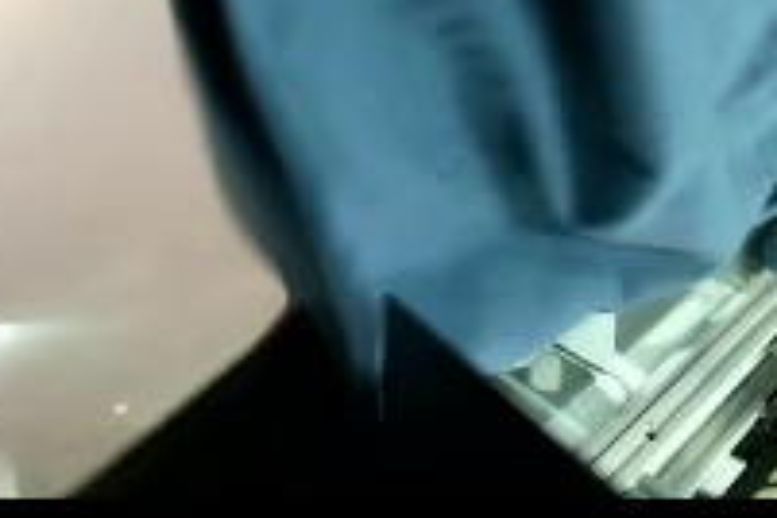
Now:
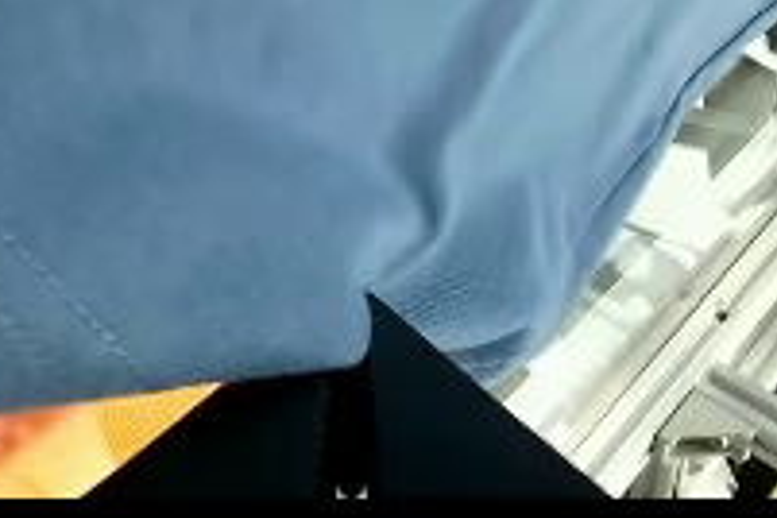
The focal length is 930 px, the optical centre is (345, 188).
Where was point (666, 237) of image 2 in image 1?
[627, 360]
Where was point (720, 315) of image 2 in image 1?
[650, 435]
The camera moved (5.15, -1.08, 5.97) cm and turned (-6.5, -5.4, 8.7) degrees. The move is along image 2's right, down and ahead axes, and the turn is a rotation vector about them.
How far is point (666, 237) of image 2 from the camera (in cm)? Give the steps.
In image 1: (627, 360)
Lens distortion: small
Corrected for the turn = (627, 360) rotated by (6.5, 5.4, -8.7) degrees = (737, 205)
Disparity in x = 737 - 666 = 71 px
Pixels from centre = 737 - 345 = 392 px
Depth = (focal length × move right - pixels from centre × move ahead) / disparity = (930 × 5.15 - 392 × 5.97) / 71 = (4789.5 - 2340.24) / 71 = 2449.26 / 71 = 34.5 cm
